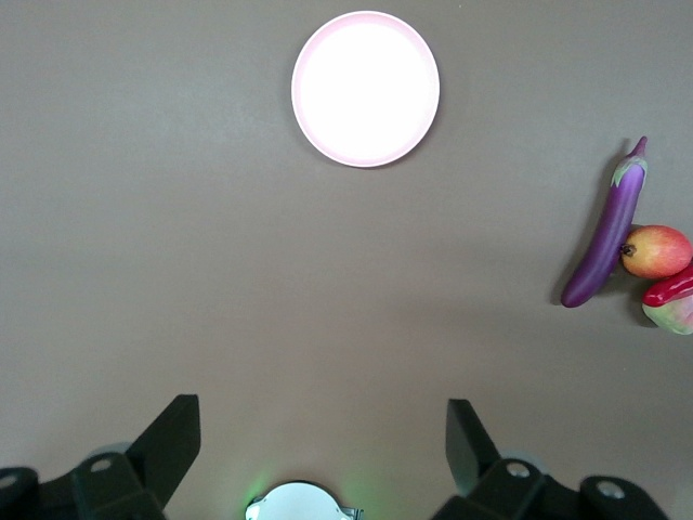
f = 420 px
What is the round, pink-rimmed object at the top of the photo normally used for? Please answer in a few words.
Serving food

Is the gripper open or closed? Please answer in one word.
Open

What is the depth value of the pink plate near (366, 89)?
0.573 meters.

How far into the scene is pixel (416, 439), counting from the camera?
0.695 meters.

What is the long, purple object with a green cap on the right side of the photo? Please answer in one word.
Eggplant

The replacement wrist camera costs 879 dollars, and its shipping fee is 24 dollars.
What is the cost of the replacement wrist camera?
The replacement wrist camera costs 879 dollars.

